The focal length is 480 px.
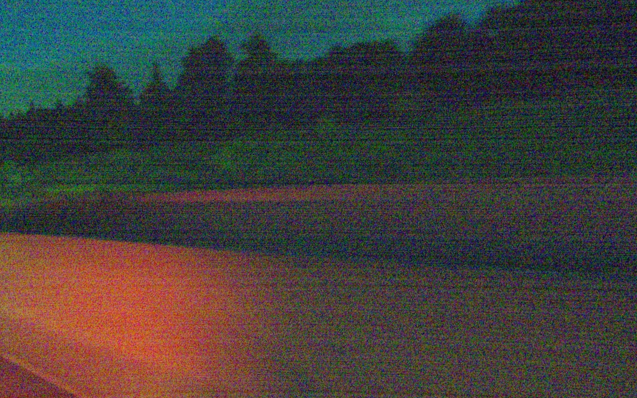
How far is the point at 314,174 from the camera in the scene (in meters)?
33.0

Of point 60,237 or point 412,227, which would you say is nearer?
point 412,227

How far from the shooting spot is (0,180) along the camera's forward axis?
2856 inches

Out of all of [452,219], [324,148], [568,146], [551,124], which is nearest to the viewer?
[452,219]

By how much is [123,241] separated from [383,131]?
30558mm

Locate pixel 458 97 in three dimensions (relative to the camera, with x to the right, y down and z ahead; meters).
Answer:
(17.14, -12.22, 62.08)

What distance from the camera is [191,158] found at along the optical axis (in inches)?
1790

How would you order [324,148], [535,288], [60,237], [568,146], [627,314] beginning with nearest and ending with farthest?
1. [627,314]
2. [535,288]
3. [60,237]
4. [568,146]
5. [324,148]

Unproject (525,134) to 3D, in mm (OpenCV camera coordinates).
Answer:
(11096, -3393, 27497)

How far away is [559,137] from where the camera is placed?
25878 mm

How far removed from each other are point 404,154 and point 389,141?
8.27 feet

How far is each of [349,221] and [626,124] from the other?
83.3 ft

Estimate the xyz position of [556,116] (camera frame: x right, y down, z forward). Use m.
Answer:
(12.78, -4.34, 27.73)

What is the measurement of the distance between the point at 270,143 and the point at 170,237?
36.3m

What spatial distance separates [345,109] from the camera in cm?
6674

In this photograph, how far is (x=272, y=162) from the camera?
3728cm

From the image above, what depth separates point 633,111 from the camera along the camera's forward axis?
25.8 metres

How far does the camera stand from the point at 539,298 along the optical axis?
1.94m

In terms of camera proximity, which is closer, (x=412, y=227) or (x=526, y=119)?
(x=412, y=227)

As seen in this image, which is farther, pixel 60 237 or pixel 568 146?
pixel 568 146

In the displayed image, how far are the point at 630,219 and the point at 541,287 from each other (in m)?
1.63

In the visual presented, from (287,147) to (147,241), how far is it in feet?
109

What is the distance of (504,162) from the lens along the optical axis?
25654 mm
